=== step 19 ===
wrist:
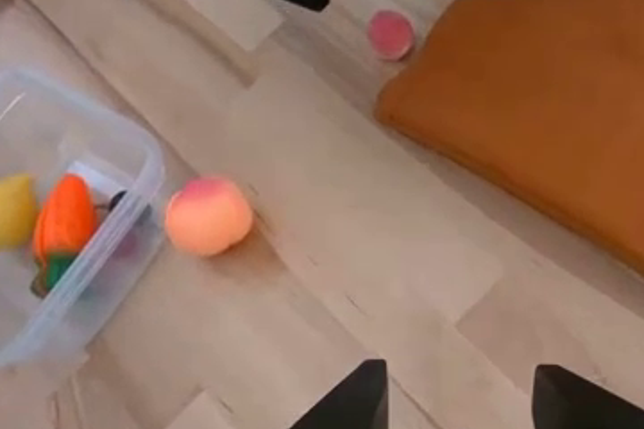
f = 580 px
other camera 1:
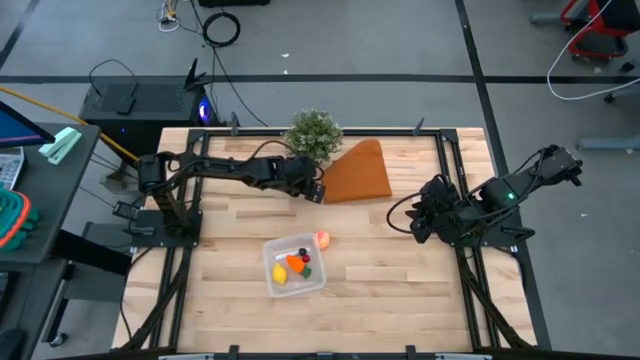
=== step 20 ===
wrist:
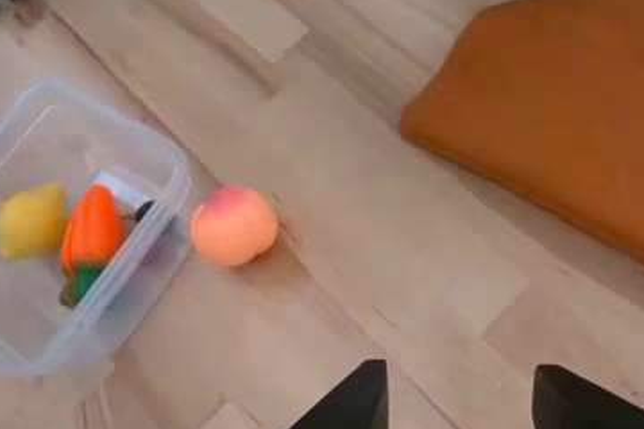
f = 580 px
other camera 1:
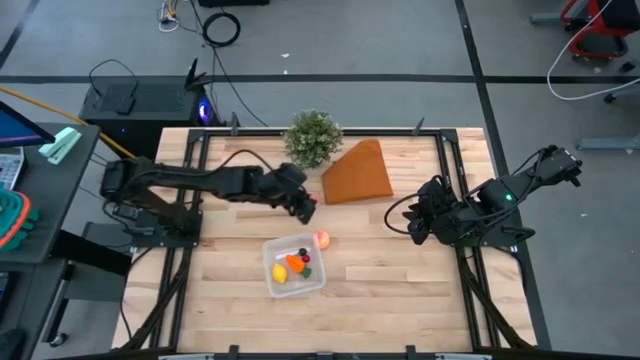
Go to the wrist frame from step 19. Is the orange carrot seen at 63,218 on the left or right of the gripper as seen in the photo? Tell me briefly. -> Left.
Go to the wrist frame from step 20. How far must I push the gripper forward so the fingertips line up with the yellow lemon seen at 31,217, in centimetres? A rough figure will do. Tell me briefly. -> 30 cm.
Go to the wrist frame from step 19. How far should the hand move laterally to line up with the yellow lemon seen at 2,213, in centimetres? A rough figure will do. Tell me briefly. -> 29 cm left, roughly.
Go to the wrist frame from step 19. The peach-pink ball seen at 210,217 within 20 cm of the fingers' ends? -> no
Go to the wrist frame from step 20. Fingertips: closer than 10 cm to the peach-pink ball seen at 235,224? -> no
